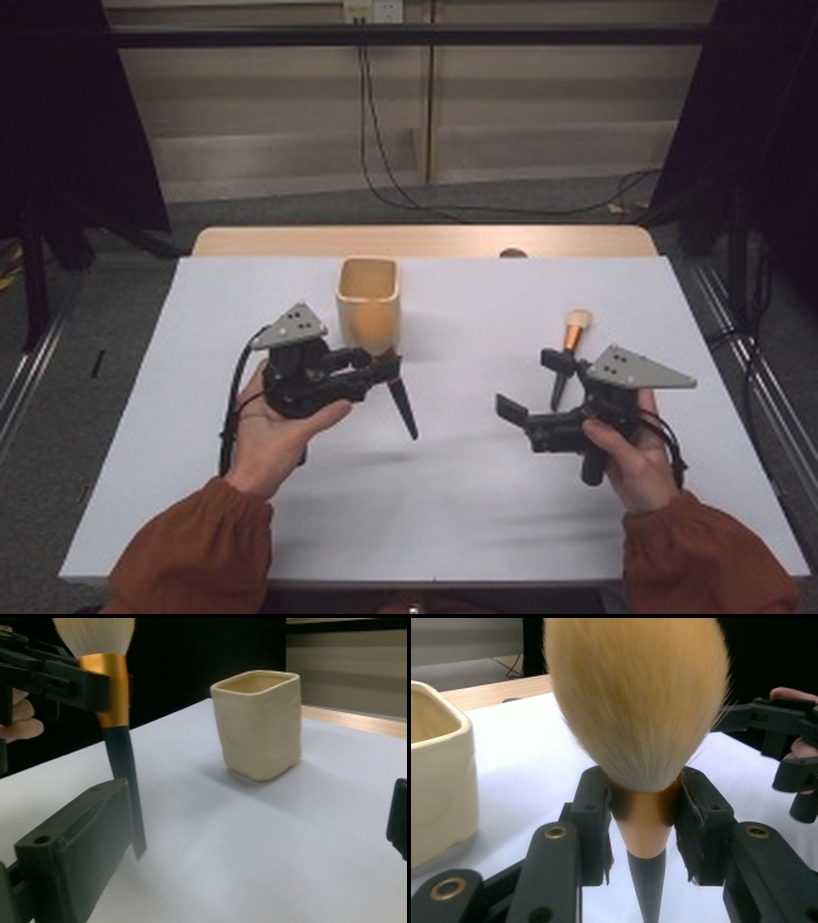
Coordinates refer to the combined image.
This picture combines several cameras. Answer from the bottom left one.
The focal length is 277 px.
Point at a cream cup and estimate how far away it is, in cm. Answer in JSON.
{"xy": [258, 724], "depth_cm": 28.2}
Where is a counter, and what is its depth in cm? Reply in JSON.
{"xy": [322, 860], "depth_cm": 22.2}
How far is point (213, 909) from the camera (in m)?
0.200
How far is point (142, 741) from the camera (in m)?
0.492
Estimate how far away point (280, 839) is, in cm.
24.7
